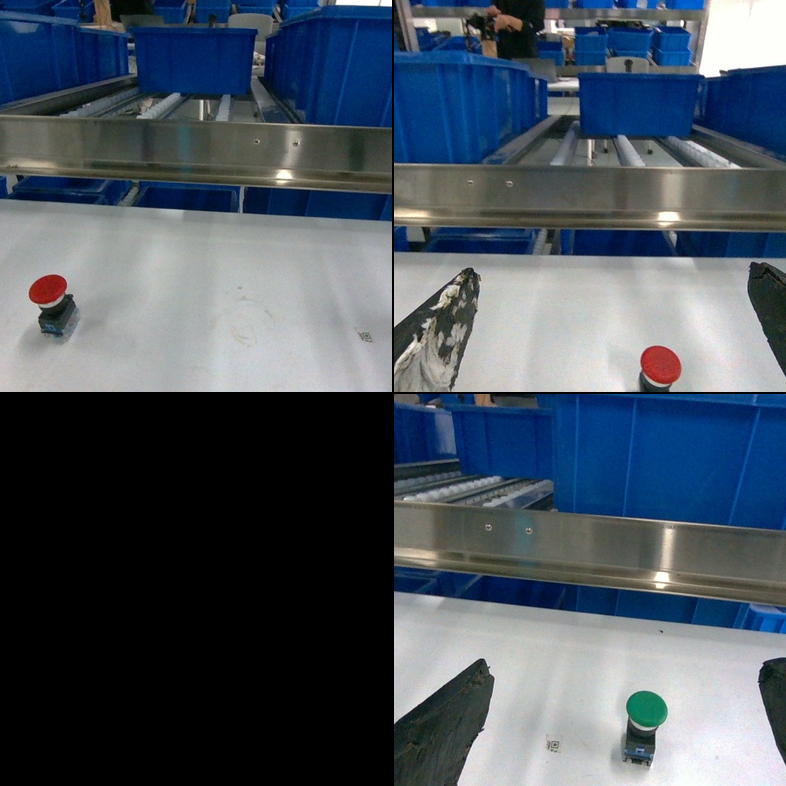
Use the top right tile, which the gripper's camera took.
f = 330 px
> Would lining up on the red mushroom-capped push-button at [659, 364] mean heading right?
yep
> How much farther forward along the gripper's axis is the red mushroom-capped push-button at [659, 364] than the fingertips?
11.3 centimeters from the fingertips.
